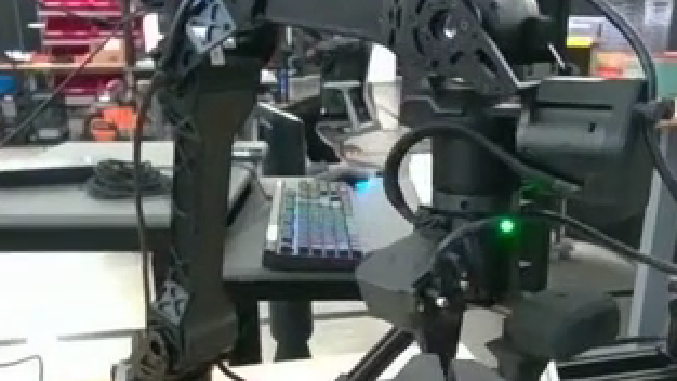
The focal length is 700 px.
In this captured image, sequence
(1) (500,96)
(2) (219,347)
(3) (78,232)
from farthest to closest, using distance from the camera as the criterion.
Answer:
(3) (78,232) > (2) (219,347) > (1) (500,96)

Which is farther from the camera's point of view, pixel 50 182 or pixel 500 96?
pixel 50 182

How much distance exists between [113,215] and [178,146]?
18.80 inches

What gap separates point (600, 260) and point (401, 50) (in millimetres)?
3479

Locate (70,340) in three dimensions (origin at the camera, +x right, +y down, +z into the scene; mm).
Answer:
(-1046, 591, 2748)

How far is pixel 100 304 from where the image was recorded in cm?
306.5

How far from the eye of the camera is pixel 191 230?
0.632 metres

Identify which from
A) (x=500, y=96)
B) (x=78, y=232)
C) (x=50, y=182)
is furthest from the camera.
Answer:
(x=50, y=182)

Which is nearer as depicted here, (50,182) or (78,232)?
(78,232)

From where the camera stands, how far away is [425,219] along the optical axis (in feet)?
1.446

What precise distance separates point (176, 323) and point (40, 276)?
3051 millimetres

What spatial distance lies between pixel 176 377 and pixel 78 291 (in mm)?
2751

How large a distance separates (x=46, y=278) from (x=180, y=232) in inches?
119.46

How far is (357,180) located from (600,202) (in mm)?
1110

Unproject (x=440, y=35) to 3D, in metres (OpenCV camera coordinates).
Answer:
(0.060, -0.090, 0.419)

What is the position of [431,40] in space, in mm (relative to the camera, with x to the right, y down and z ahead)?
(55, -87, 421)

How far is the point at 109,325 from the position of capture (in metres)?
2.867

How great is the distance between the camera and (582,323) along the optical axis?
38.7cm

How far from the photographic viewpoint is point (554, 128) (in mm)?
389

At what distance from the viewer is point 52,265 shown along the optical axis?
11.592 feet

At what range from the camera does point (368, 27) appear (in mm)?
464

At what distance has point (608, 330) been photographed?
0.405 metres
